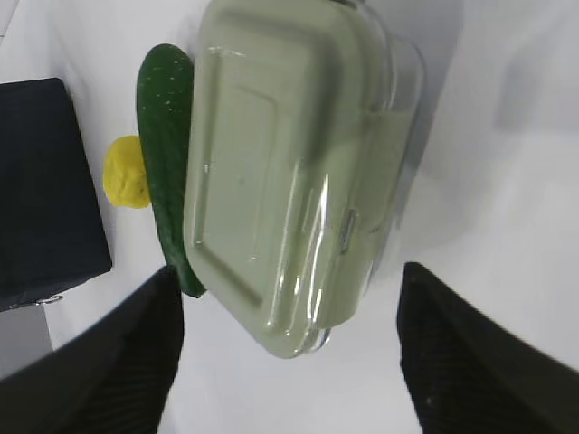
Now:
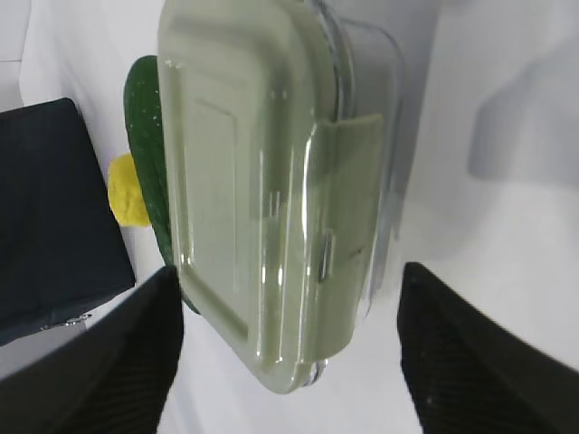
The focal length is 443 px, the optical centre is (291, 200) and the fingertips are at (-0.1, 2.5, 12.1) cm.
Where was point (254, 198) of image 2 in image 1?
[287, 177]
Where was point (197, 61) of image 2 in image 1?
[244, 50]
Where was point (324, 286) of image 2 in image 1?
[343, 258]
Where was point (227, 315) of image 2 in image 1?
[238, 286]
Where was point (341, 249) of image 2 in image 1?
[362, 226]
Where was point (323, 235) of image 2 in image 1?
[349, 213]
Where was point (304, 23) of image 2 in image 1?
[359, 25]
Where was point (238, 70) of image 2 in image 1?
[286, 61]
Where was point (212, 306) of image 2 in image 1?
[222, 276]
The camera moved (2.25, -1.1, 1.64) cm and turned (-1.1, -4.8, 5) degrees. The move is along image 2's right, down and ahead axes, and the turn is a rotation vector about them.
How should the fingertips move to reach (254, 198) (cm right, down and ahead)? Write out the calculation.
Match in image 1: (287, 177)
Lens distortion: small
With the camera's turn undone = (287, 177) rotated by (1.1, 4.8, -5) degrees = (322, 167)
Parallax in x = 322 − 254 = 68 px
Pixels from centre = 322 − 291 = 31 px
Depth = (focal length × move right − pixels from centre × move ahead) / parallax = (443 × 2.25 − 31 × 1.64) / 68 = (996.75 − 50.84) / 68 = 945.91 / 68 = 13.9 cm
Right of the camera = (x − centre x) × depth / focal length = (254 − 291) × 13.9 / 443 = -1.2 cm
Down from the camera = (y − centre y) × depth / focal length = (198 − 200) × 13.9 / 443 = -0.1 cm
From the fingertips = (right, down, depth) − fingertips = (-1.2, -0.1, 13.9) − (-0.1, 2.5, 12.1) = (-1.1, -2.6, 1.8) cm
Would closing now pinch that exact spot? no
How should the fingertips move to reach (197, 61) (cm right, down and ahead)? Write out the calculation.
Match in image 1: (244, 50)
Lens distortion: small
With the camera's turn undone = (244, 50) rotated by (1.1, 4.8, -5) degrees = (268, 45)
Parallax in x = 268 − 197 = 71 px
Pixels from centre = 268 − 291 = -23 px
Depth = (focal length × move right − pixels from centre × move ahead) / parallax = (443 × 2.25 − (-23) × 1.64) / 71 = (996.75 − (-37.72)) / 71 = 1034.47 / 71 = 14.6 cm
Right of the camera = (x − centre x) × depth / focal length = (197 − 291) × 14.6 / 443 = -3.1 cm
Down from the camera = (y − centre y) × depth / focal length = (61 − 200) × 14.6 / 443 = -4.6 cm
From the fingertips = (right, down, depth) − fingertips = (-3.1, -4.6, 14.6) − (-0.1, 2.5, 12.1) = (-3.0, -7.1, 2.5) cm
Would closing now pinch that exact spot? no
